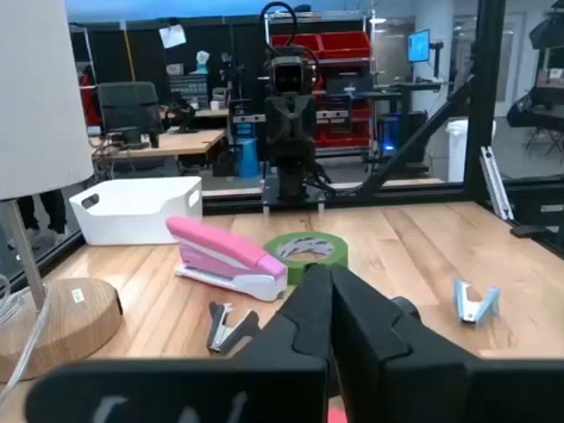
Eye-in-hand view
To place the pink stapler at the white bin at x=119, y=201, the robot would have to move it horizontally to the left in the image.
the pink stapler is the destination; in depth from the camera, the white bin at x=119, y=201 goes closer
